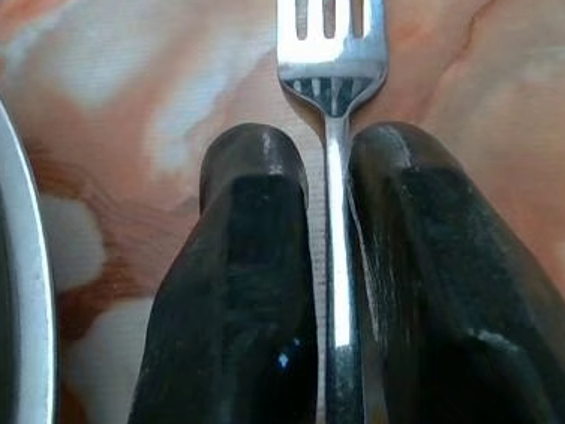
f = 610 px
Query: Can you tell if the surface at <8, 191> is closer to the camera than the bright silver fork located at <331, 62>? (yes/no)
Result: Yes
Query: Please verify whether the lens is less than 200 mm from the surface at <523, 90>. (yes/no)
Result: Yes
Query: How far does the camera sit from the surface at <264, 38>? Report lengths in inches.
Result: Approximately 5.2 in.
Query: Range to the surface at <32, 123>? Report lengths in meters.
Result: Roughly 0.129 m.
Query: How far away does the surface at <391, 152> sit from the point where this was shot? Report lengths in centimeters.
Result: Approximately 8.8 cm.
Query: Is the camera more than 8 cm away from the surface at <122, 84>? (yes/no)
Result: Yes
